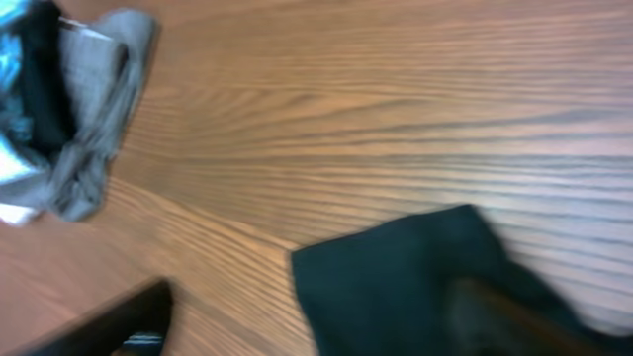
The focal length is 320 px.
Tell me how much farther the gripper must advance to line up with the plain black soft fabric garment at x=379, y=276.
approximately 3.3 inches

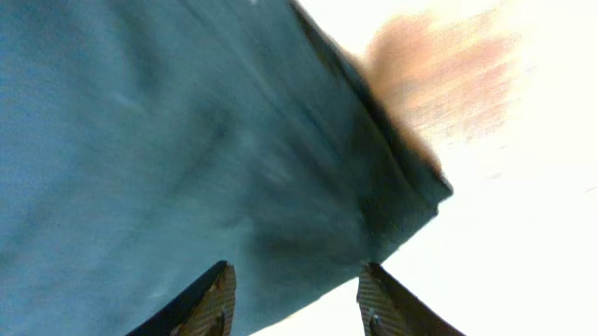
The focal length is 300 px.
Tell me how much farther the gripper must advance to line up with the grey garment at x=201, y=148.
approximately 1.4 inches

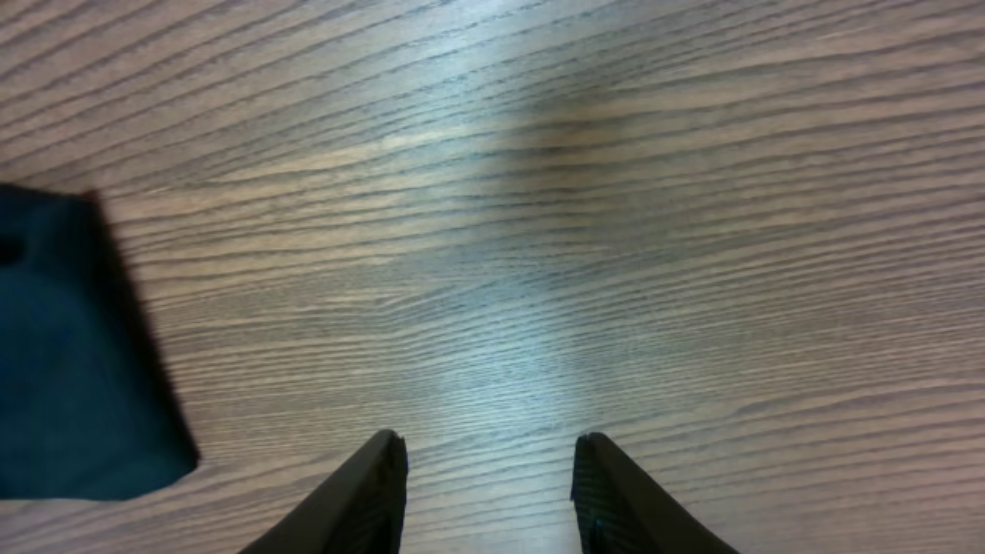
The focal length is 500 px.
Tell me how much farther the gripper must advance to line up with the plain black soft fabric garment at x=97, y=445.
approximately 5.7 inches

